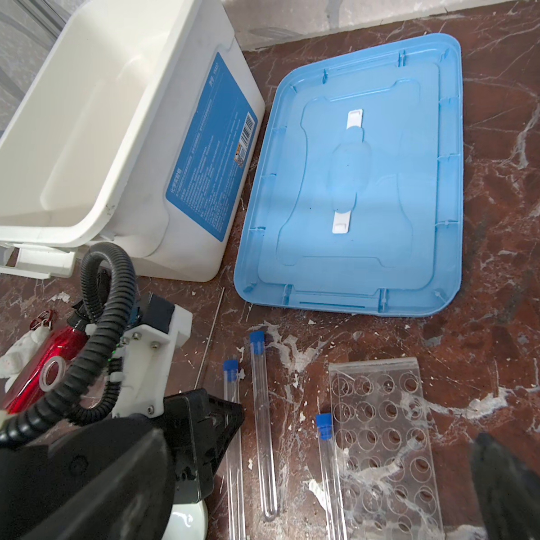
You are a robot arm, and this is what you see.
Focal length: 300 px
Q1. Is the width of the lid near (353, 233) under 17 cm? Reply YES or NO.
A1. NO.

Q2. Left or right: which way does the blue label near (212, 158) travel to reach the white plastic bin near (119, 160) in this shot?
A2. Left.

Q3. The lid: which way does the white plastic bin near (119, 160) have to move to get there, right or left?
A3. Right.

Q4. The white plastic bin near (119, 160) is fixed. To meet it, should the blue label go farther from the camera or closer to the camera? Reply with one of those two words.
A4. Closer.

